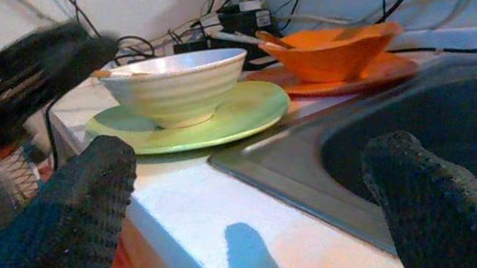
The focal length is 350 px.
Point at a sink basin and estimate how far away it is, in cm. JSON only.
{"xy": [424, 106], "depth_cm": 39.6}
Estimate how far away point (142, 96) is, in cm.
32.0
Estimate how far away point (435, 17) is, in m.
0.545
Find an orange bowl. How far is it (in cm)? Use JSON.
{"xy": [341, 58], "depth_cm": 41.8}
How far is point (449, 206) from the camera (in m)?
0.066
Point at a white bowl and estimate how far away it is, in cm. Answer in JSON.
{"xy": [184, 86], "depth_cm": 31.5}
